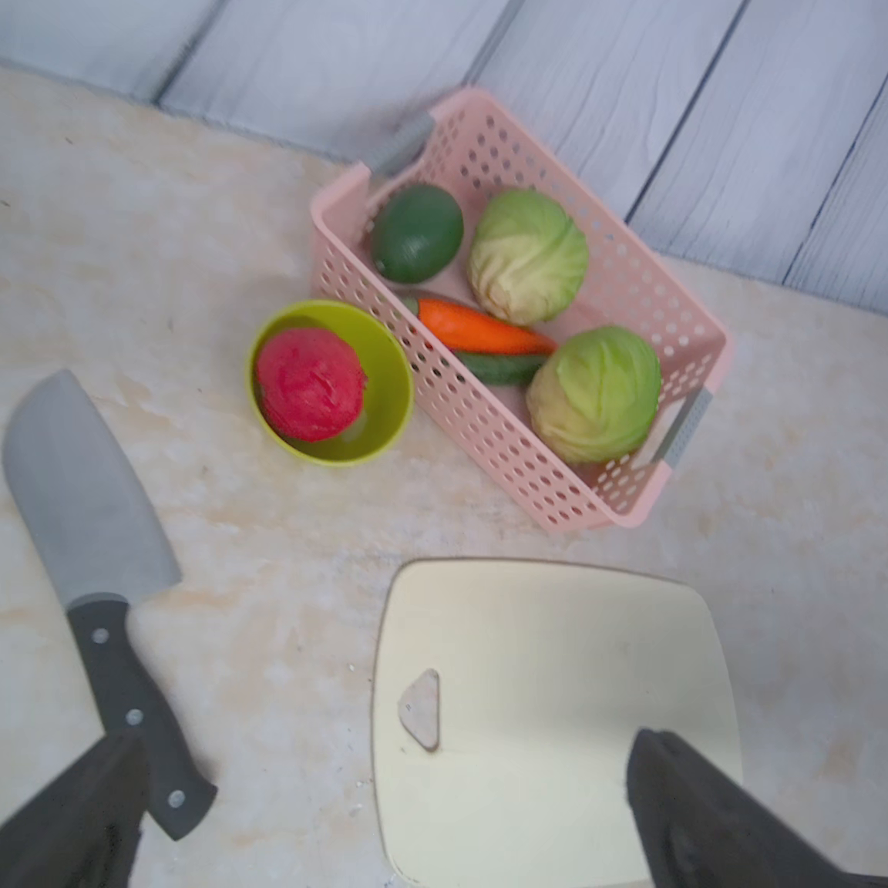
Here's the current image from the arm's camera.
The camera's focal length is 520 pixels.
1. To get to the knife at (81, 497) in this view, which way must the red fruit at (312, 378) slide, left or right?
left
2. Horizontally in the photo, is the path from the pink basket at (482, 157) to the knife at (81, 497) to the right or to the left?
left
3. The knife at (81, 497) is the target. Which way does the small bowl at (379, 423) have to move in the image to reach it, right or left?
left
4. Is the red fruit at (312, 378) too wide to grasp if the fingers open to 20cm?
no
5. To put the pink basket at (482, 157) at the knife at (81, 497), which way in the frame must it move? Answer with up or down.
down
